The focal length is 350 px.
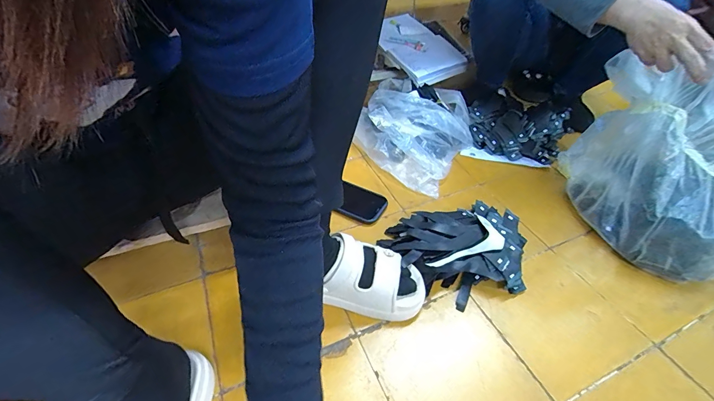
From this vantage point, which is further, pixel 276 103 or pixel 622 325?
pixel 622 325

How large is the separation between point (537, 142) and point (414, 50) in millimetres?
407

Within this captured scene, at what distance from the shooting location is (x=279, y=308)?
266 mm

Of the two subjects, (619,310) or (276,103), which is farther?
(619,310)

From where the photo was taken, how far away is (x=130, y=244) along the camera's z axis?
0.509 meters

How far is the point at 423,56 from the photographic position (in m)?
0.927

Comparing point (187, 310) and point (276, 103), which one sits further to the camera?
point (187, 310)

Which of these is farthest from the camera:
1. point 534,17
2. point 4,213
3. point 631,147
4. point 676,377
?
point 534,17

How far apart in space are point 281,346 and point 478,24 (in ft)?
2.793

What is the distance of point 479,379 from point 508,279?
0.516ft

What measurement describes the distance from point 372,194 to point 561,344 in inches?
15.95

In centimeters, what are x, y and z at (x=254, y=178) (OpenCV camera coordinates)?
(-7.5, -1.7, 25.6)

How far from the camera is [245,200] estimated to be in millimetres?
273

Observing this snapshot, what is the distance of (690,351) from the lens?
48.6 centimetres

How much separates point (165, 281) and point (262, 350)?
15.46 inches

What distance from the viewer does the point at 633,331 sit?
514 mm

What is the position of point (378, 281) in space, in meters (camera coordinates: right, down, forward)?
(0.031, 0.118, 0.509)

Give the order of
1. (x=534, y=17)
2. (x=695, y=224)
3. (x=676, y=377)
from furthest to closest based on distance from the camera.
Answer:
(x=534, y=17)
(x=695, y=224)
(x=676, y=377)

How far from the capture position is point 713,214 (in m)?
0.516

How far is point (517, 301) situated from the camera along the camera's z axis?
22.09 inches

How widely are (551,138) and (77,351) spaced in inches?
33.12

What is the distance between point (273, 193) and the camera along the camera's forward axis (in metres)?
0.268

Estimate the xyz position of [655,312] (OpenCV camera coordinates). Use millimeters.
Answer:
(454, 171, 531)
